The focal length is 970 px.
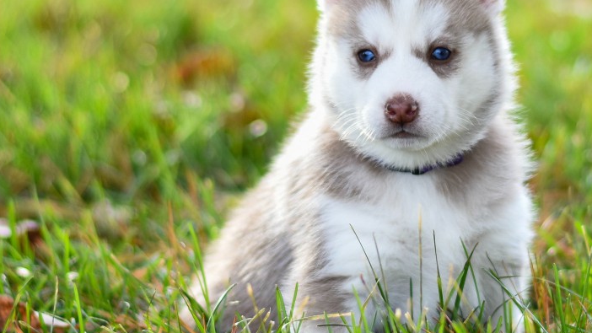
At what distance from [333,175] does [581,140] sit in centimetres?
182

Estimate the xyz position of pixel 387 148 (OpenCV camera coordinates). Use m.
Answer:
(0.29, -0.06, 3.04)

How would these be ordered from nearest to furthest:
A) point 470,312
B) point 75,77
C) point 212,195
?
1. point 470,312
2. point 212,195
3. point 75,77

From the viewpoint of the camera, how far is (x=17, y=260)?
366 cm

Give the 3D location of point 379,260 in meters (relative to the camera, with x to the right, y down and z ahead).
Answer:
(0.25, 0.28, 2.89)

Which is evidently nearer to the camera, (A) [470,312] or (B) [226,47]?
(A) [470,312]

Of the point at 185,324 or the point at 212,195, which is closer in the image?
the point at 185,324

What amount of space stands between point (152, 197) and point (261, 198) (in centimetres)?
124

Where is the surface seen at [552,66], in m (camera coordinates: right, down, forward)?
(1.52, -0.59, 5.72)

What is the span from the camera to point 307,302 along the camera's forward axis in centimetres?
292

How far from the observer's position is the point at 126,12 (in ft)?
21.4

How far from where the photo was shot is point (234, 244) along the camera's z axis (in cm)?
342

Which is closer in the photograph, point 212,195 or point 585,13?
point 212,195

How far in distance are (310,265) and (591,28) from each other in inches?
171

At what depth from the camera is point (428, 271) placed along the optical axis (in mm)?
2977

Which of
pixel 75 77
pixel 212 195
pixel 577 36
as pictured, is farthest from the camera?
pixel 577 36

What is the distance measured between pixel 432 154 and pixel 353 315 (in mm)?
621

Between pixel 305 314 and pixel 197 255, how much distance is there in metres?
0.48

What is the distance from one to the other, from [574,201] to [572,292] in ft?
4.74

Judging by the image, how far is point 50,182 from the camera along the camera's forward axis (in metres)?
4.50

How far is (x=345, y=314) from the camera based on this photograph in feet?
9.18

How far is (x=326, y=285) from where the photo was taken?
115 inches

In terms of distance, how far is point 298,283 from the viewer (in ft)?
9.42
